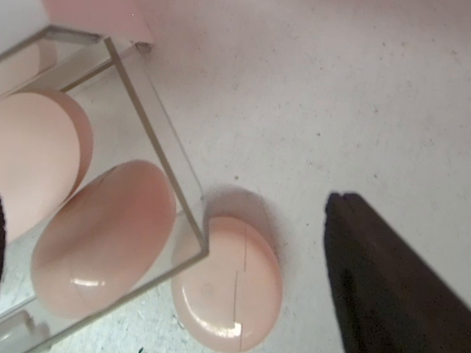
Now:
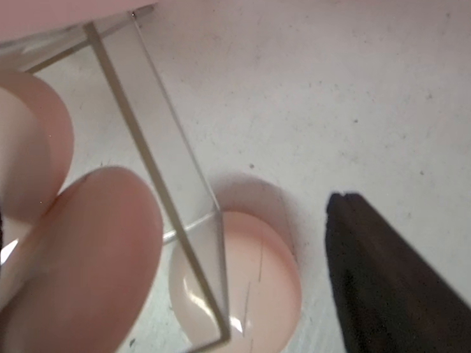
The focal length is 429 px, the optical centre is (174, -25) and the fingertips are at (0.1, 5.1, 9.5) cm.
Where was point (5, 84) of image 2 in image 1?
[49, 95]
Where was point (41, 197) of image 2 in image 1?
[64, 192]
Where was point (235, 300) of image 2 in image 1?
[224, 289]
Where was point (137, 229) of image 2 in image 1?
[153, 208]
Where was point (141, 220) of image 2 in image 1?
[157, 200]
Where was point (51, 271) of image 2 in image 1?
[80, 244]
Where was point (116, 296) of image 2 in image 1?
[132, 263]
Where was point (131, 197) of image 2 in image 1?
[148, 182]
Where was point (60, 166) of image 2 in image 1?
[81, 169]
